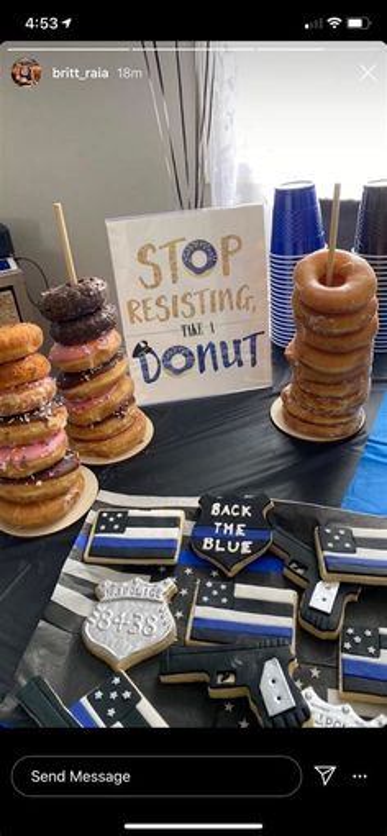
> Figure out the length of the decorated sugar cookie at (243, 677).
12.8 cm.
> Determine whether the police badge cookie at (130, 622) is narrower than 14 cm. Write 1 for yes and 0 for no.
1
> Give an estimate of the overall length of the donut tower at (92, 364).
28.8 cm.
> which one closer to camera, the police badge cookie at (130, 622) or the glazed donut on stick at (314, 372)?
The police badge cookie.
> Before I go further, how long is the glazed donut on stick at (314, 372)?
9.5 cm.
